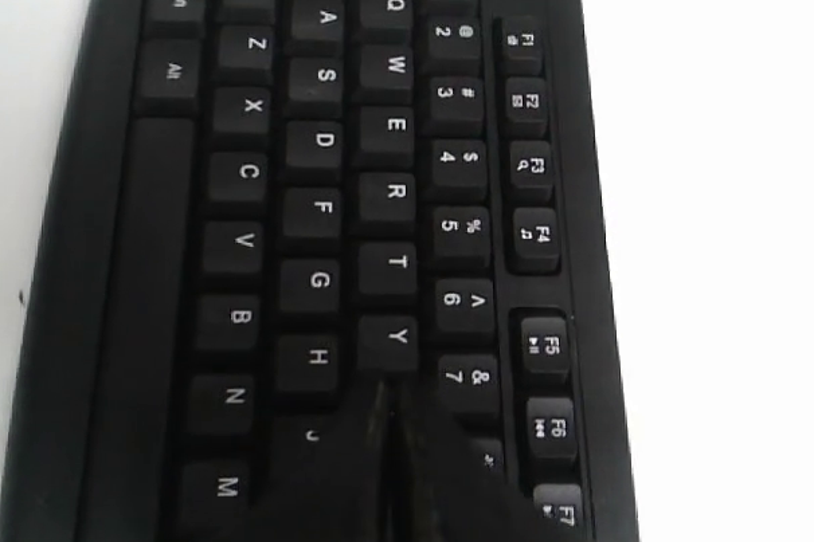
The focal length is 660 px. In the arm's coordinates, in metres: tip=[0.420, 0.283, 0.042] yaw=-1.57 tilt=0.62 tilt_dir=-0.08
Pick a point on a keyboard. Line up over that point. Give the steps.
Keyboard: at (323, 183)
Going straight down, the gripper lands at: (378, 459)
Error right in the image ≈ -0.016 m
Error up in the image ≈ 0.069 m
Image right, in the arm's axes = (cos(yaw), sin(yaw)) = (cos(-1.57), sin(-1.57)) = (0.001, -1.000)
Image up, in the arm's axes = (-sin(yaw), cos(yaw)) = (1.000, 0.001)
Move = error right × image right + error up × image up = -0.016 × (0.001, -1.000) + 0.069 × (1.000, 0.001) = (0.069, 0.016) m
Target = tip + move = (0.420, 0.283) + (0.069, 0.016) = (0.489, 0.299) m
Length of the move = √(0.069² + 0.016²) = 0.071 m
Lined up before the move (within 0.02 m)? 0.071 ≥ 0.02, so no
